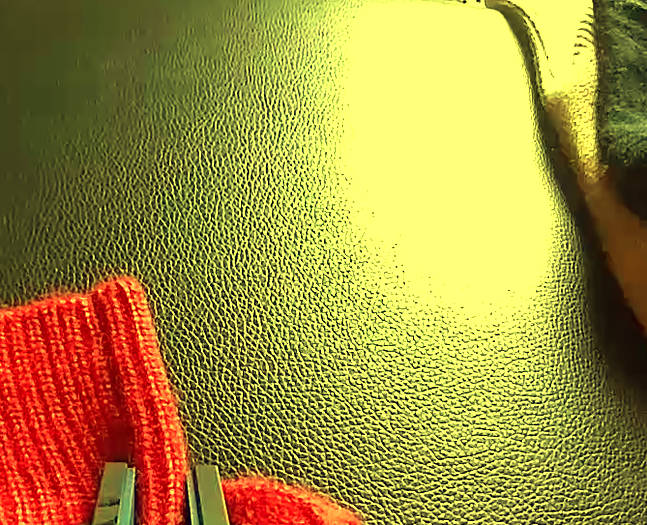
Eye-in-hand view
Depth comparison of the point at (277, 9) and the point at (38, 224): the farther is the point at (277, 9).
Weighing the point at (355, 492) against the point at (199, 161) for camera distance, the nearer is the point at (355, 492).
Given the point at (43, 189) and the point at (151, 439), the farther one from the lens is the point at (43, 189).
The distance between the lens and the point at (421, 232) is 7.7 inches.
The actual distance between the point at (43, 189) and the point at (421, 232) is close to 5.1 inches.
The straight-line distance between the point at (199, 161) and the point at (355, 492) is 5.0 inches.
